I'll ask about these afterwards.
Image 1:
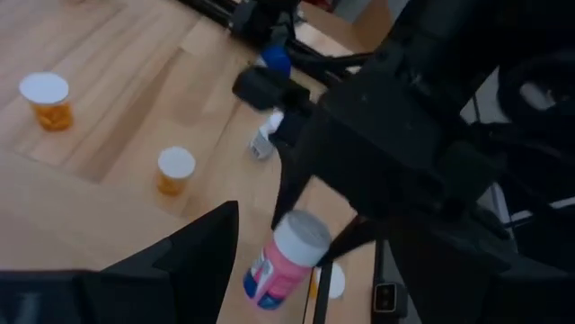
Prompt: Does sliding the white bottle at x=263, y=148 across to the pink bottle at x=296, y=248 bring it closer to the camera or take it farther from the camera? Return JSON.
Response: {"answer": "closer"}

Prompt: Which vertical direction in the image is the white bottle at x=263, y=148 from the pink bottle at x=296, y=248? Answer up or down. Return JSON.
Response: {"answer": "up"}

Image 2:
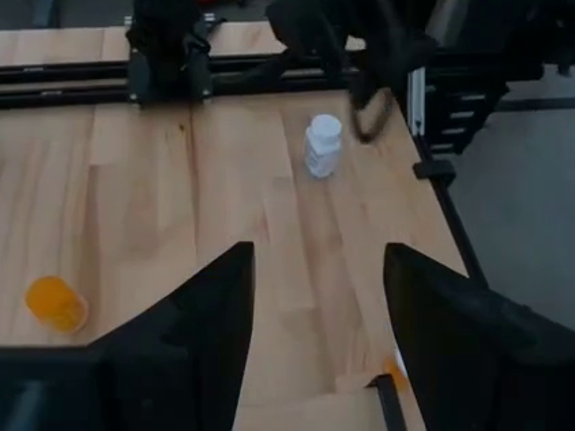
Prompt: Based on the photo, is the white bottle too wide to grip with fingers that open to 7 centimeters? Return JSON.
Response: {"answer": false}

